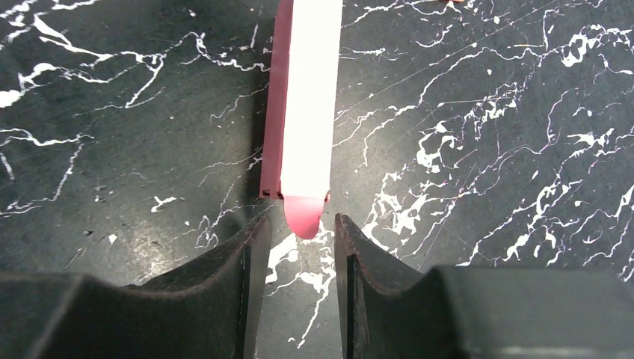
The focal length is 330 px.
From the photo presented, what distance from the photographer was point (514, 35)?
0.290 metres

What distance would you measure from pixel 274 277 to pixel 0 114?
0.608 ft

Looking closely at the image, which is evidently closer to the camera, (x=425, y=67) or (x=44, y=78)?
(x=44, y=78)

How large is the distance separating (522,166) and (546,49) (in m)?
0.116

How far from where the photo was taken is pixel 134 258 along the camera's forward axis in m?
0.197

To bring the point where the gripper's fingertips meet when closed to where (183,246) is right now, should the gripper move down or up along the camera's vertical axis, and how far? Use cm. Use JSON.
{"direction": "down", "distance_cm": 2.3}

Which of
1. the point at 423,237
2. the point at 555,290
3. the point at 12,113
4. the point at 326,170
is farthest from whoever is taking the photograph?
the point at 423,237

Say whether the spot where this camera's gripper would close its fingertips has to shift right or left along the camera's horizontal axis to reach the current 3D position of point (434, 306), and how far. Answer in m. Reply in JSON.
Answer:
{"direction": "right", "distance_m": 0.021}

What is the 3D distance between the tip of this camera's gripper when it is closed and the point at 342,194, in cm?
9.3

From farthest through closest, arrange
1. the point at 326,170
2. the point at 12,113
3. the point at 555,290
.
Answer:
the point at 12,113
the point at 326,170
the point at 555,290

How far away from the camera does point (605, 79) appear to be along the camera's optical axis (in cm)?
32.4

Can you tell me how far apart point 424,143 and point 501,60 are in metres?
0.112

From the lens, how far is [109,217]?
0.636 ft

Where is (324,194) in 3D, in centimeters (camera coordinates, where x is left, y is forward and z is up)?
(-0.3, 14.8, -0.5)

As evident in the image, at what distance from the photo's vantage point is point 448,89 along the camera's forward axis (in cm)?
26.7

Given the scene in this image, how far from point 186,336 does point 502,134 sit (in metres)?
0.301

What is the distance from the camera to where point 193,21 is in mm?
211

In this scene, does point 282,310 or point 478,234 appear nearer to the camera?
point 282,310

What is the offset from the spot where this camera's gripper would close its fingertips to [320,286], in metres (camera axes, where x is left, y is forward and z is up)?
(-0.010, 0.081, -0.056)

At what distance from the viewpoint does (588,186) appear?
312 mm

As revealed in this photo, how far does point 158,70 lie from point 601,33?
41.3 centimetres

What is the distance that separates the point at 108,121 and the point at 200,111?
5.4 centimetres

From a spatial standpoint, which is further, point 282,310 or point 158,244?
point 282,310

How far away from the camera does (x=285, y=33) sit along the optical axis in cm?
15.3

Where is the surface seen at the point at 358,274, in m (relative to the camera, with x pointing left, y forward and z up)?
(-0.010, 0.078, -0.022)

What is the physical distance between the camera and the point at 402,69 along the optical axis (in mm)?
255

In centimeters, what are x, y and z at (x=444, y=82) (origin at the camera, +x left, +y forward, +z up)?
(-10.5, 26.7, 8.3)
